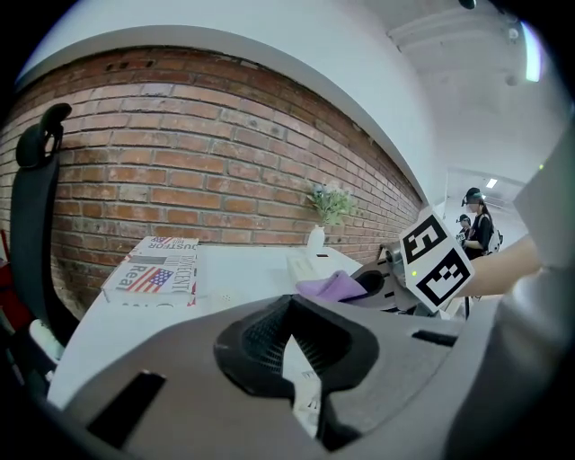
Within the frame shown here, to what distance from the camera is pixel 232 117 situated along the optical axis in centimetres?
35.8

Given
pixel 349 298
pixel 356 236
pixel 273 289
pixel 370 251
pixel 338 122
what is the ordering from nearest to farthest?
pixel 349 298 → pixel 273 289 → pixel 338 122 → pixel 356 236 → pixel 370 251

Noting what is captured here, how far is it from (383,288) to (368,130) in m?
0.820

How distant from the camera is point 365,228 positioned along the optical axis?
2.947 feet

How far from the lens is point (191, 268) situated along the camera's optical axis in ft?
0.800

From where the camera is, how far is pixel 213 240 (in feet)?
1.469

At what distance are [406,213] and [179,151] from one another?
202.5 centimetres

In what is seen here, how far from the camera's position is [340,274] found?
18.1 cm

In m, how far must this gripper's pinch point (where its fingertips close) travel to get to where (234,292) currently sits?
0.147

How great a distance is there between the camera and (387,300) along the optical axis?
0.438 ft

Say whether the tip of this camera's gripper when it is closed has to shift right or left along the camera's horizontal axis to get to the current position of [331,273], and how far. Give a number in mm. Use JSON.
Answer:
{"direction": "right", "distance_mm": 97}

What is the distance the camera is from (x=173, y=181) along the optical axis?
0.337m

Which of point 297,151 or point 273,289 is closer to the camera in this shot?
point 273,289

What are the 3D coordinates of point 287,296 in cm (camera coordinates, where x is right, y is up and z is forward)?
(-0.1, -5.6, 10.5)

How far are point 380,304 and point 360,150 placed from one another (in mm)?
834

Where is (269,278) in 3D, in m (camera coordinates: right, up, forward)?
(-0.049, -0.130, 0.342)

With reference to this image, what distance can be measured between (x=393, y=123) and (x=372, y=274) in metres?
0.949

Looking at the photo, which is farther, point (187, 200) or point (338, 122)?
point (338, 122)

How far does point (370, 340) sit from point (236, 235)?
499 millimetres

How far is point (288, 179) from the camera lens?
0.523 metres

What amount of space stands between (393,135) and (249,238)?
985mm

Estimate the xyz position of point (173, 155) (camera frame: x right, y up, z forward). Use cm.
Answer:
(-35.4, 22.8, 31.4)

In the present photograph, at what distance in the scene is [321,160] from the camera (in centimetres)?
56.9

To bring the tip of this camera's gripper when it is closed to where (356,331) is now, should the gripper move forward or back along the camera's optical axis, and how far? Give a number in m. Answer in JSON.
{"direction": "back", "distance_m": 0.060}

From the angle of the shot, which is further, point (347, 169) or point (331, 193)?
point (347, 169)

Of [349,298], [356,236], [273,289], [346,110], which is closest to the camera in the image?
[349,298]

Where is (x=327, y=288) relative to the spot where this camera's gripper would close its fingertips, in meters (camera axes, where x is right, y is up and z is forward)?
(0.048, -0.033, 0.075)
